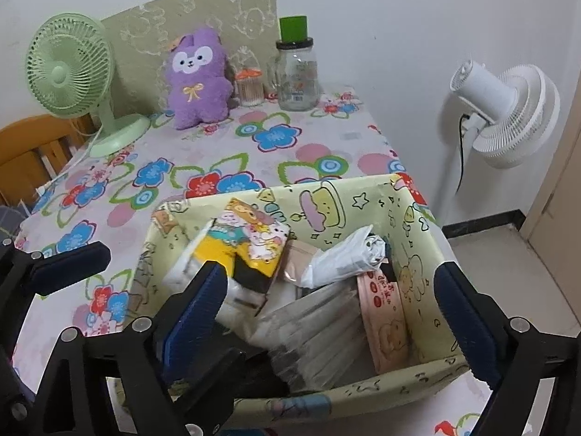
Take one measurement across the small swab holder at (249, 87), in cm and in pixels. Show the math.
True size ≈ 6.1 cm
Edges: (235, 88), (264, 85)
Apparent size = sqrt((264 - 235)^2 + (88 - 85)^2) = 29 px
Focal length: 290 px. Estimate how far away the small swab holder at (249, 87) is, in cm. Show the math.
Distance from the camera = focal length * true size / apparent size = 290 * 6.1 / 29 = 61.0 cm
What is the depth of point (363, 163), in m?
0.409
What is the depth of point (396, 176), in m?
0.221
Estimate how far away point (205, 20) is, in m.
0.524
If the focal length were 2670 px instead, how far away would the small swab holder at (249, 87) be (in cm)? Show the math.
Distance from the camera = focal length * true size / apparent size = 2670 * 6.1 / 29 = 561.6 cm
